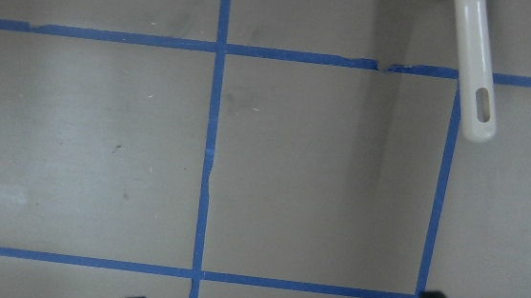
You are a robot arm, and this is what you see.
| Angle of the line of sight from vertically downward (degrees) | 11 degrees |
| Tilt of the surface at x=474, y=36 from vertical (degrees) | 67 degrees |
